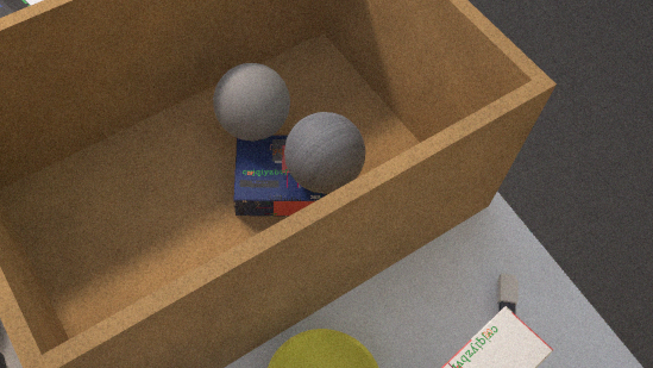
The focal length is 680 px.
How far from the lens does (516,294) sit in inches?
22.34

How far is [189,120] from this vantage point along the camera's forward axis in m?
0.646

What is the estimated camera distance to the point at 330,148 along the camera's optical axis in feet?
1.736

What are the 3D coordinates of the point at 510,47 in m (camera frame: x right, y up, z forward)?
(0.129, 0.096, 0.490)

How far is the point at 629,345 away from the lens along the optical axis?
1282 millimetres

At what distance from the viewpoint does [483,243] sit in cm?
60.1

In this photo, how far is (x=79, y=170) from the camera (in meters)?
0.610

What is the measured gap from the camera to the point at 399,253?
568 mm

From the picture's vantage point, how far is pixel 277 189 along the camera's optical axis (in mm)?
580

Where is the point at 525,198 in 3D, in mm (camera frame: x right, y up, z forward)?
(407, -30, 1431)

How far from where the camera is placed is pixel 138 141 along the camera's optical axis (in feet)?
2.069

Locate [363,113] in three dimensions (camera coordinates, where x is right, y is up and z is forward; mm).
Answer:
(35, 68, 662)

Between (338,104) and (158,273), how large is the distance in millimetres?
239
